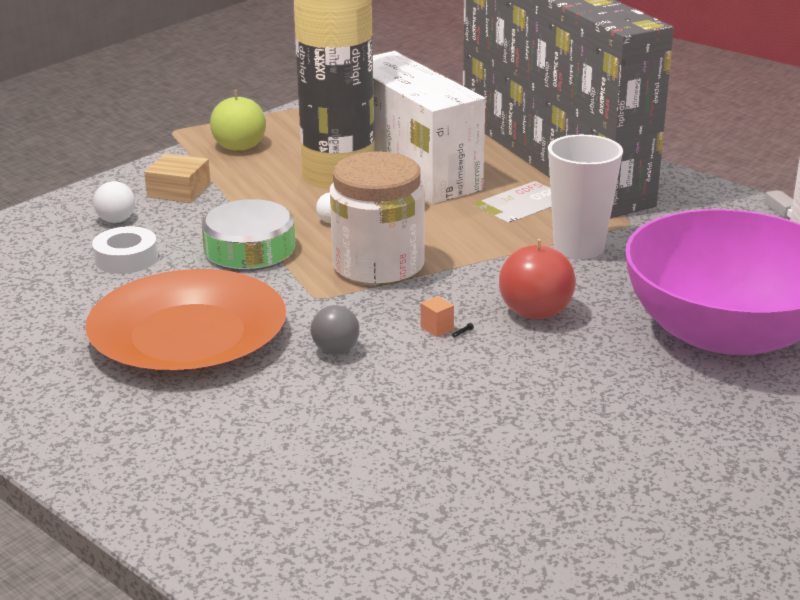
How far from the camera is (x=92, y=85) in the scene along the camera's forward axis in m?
4.247

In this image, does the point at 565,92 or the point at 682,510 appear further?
the point at 565,92

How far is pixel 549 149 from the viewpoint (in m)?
1.201

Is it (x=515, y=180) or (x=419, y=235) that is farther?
(x=515, y=180)

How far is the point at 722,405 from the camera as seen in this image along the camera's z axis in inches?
40.27

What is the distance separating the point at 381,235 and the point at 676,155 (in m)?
2.713

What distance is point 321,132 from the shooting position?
1338mm

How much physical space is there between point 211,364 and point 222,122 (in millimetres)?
448

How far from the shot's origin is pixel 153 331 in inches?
43.99

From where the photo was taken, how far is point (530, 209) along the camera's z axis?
132.0 centimetres

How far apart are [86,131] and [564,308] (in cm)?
302.4

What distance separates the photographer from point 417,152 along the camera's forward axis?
1.328 meters

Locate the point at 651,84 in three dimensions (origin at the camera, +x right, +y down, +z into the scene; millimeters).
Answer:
(235, -201, 1251)

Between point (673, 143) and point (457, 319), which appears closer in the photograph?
point (457, 319)

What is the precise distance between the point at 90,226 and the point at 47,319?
0.582 feet

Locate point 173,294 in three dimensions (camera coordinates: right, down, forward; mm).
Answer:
(-196, -5, 1161)

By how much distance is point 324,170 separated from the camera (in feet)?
4.455
